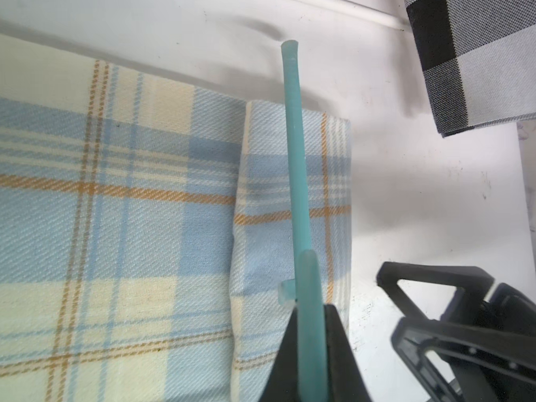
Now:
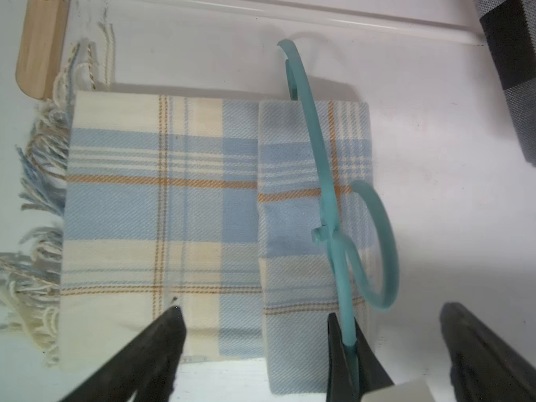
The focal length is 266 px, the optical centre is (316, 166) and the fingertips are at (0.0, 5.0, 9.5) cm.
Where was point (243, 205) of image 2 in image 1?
[211, 226]
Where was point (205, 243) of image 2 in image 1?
[153, 279]
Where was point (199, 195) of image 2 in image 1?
[148, 211]
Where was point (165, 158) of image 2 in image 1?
[95, 154]
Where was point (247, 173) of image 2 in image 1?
[219, 185]
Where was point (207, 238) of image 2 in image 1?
[156, 272]
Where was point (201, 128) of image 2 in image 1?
[159, 118]
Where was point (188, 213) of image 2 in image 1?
[128, 237]
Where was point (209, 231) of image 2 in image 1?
[161, 261]
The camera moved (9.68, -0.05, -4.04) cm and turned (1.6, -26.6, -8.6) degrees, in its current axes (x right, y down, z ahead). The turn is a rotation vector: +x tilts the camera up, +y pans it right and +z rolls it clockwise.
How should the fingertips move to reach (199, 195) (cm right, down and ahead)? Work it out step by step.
In image 1: (148, 211)
Lens distortion: small
Without the rotation = (148, 211) rotated by (-1.6, 26.6, 8.6) degrees = (285, 198)
Parallax in x = 285 - 199 = 86 px
Pixels from centre = 285 - 316 = -31 px
Depth = (focal length * move right - pixels from centre * move ahead) / parallax = (266 * 9.68 - (-31) * (-4.04)) / 86 = (2574.88 - 125.24) / 86 = 2449.64 / 86 = 28.5 cm
Right of the camera = (x - centre x) * depth / focal length = (199 - 316) * 28.5 / 266 = -12.5 cm
Down from the camera = (y - centre y) * depth / focal length = (195 - 166) * 28.5 / 266 = 3.1 cm
From the fingertips = (right, down, depth) - fingertips = (-12.5, 3.1, 28.5) - (0.0, 5.0, 9.5) = (-12.5, -1.9, 19.0) cm
If I closed now, would that point be between the fingertips? no
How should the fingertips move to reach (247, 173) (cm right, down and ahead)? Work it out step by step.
In image 1: (219, 185)
Lens distortion: small
Without the rotation = (219, 185) rotated by (-1.6, 26.6, 8.6) degrees = (344, 186)
Parallax in x = 344 - 247 = 97 px
Pixels from centre = 344 - 316 = 28 px
Depth = (focal length * move right - pixels from centre * move ahead) / parallax = (266 * 9.68 - 28 * (-4.04)) / 97 = (2574.88 - (-113.12)) / 97 = 2688 / 97 = 27.7 cm
Right of the camera = (x - centre x) * depth / focal length = (247 - 316) * 27.7 / 266 = -7.2 cm
Down from the camera = (y - centre y) * depth / focal length = (173 - 166) * 27.7 / 266 = 0.7 cm
From the fingertips = (right, down, depth) - fingertips = (-7.2, 0.7, 27.7) - (0.0, 5.0, 9.5) = (-7.2, -4.3, 18.2) cm
If I closed now, would that point be between the fingertips? no
